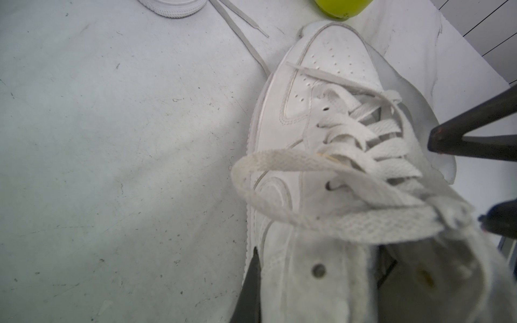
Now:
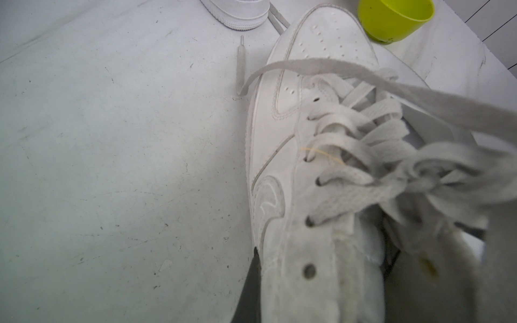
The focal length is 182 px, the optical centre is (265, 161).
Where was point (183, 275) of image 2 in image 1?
[128, 313]
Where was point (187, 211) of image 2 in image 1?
[126, 240]
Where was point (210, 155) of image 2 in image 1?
[151, 170]
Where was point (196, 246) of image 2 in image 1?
[142, 277]
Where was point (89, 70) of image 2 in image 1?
out of view
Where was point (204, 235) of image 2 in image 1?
[150, 263]
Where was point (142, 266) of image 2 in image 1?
[75, 314]
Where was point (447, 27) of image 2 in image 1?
out of view
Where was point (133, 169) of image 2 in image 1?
[53, 201]
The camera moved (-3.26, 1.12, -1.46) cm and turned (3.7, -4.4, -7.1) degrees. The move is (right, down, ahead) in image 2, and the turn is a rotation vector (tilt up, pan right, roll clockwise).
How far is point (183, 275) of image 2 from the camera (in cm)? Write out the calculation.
Match in image 1: (128, 313)
Lens distortion: small, but non-square pixels can throw off triangulation
Estimated depth: about 13.8 cm
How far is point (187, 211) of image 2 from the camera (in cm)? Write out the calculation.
Match in image 1: (126, 240)
Lens distortion: small, but non-square pixels can throw off triangulation
Estimated depth: about 15.3 cm
